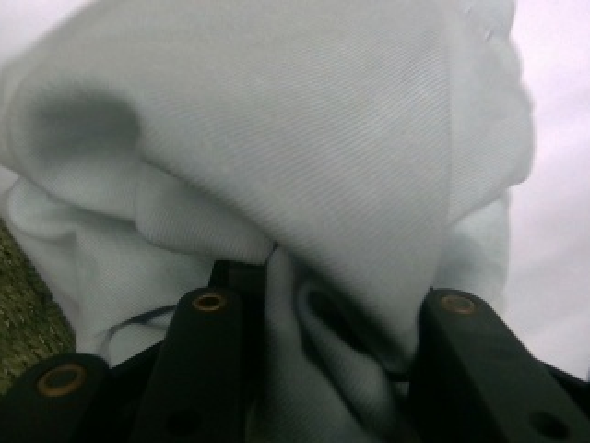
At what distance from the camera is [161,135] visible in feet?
0.231

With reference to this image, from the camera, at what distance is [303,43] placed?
3.27 inches

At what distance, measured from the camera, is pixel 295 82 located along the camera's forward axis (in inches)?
3.00

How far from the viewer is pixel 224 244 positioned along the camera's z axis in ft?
0.291

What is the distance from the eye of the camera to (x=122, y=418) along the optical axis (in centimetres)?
6.2

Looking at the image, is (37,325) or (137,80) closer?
(137,80)

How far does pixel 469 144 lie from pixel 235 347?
0.069 metres

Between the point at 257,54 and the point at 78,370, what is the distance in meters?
0.066

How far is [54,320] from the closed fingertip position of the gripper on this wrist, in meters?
0.159

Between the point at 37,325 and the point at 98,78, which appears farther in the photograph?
the point at 37,325

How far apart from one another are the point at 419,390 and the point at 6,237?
20.8 cm

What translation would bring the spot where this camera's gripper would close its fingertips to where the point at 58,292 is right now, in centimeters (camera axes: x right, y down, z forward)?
(-13.0, 3.1, 9.4)

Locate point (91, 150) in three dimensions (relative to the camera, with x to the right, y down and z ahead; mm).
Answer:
(-45, -16, 86)

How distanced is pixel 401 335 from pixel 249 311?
2.9cm

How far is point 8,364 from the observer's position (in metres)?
0.152

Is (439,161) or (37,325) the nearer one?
(439,161)

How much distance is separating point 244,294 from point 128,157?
41 millimetres

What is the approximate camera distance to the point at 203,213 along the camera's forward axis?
0.088 metres

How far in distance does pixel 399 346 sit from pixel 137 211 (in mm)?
63

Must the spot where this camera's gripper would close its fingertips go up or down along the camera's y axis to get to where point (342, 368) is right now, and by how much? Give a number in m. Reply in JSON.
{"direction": "down", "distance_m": 0.020}

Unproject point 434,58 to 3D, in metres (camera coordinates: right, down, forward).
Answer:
(0.030, -0.035, 0.088)

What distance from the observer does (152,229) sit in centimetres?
9.0

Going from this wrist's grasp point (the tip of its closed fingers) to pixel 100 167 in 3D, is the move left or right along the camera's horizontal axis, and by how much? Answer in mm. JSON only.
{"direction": "left", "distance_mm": 48}

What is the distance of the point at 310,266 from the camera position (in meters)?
0.073

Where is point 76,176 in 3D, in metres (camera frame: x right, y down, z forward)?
(-0.051, -0.011, 0.091)
